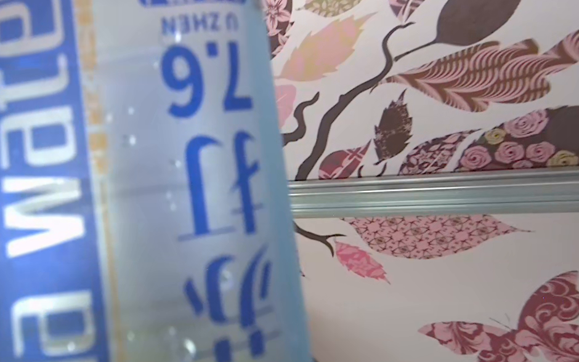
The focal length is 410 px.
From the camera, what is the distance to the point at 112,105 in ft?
0.179

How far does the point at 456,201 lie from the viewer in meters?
0.481

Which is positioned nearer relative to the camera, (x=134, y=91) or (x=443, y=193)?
(x=134, y=91)

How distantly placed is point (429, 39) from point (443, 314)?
333mm

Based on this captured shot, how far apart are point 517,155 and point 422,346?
0.272 m

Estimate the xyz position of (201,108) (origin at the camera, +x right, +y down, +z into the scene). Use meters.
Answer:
(-0.013, -0.010, 0.059)

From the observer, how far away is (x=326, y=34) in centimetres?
43.7

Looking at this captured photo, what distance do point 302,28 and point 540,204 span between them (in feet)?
0.866

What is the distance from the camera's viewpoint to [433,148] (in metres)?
0.501

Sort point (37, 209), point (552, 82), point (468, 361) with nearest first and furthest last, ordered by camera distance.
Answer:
1. point (37, 209)
2. point (552, 82)
3. point (468, 361)

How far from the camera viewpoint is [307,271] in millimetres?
601

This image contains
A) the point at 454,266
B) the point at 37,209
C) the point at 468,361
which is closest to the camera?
the point at 37,209

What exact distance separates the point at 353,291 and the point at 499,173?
22.3 centimetres

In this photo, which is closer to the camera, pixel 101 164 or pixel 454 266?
pixel 101 164

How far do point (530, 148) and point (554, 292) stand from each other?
180mm

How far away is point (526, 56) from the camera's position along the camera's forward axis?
450 millimetres

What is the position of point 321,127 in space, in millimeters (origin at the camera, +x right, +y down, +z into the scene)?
(29, -58, 492)

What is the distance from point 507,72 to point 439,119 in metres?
0.067

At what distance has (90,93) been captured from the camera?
53 mm

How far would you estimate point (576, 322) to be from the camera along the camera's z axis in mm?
611

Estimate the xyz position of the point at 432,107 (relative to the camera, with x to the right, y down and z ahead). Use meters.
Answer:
(0.134, -0.073, 0.477)

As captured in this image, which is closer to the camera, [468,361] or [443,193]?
[443,193]

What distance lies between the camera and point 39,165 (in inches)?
2.03
